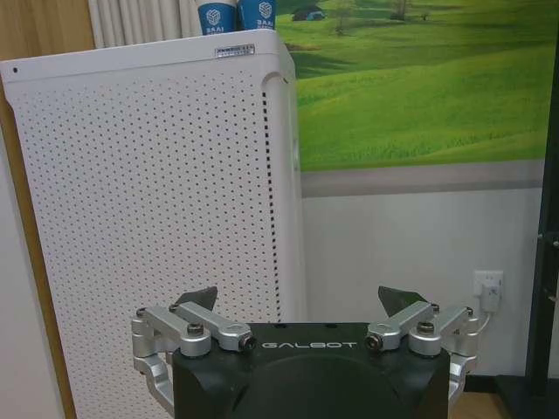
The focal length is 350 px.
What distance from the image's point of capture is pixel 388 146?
1047mm

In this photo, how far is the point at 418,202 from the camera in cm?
106.8

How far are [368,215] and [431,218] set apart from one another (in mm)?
192

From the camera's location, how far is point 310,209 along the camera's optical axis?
1.128 meters

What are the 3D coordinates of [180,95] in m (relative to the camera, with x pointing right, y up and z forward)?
(-0.181, 0.216, 0.622)

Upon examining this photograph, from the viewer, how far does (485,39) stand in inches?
37.19

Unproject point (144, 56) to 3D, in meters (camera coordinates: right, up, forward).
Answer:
(-0.245, 0.286, 0.618)

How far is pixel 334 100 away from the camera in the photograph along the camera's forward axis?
1044 mm

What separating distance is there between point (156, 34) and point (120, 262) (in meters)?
0.640

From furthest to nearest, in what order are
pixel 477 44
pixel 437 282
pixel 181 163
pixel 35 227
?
pixel 437 282, pixel 477 44, pixel 35 227, pixel 181 163

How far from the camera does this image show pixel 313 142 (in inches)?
42.53

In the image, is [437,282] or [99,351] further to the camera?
[437,282]

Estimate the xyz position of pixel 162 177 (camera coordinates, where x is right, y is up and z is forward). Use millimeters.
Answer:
(-226, 72, 663)

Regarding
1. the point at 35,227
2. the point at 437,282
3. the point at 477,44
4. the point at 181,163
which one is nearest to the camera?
the point at 181,163

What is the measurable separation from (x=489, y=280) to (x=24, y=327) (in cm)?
127.7

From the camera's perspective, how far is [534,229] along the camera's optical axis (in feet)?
3.372

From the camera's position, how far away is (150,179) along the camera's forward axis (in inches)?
26.30

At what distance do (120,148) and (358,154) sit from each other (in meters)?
0.683

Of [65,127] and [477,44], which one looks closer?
[65,127]

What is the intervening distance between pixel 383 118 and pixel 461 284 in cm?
58.5

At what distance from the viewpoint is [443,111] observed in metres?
1.001

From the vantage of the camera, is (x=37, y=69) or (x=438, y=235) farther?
(x=438, y=235)

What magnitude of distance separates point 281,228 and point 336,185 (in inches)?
19.10
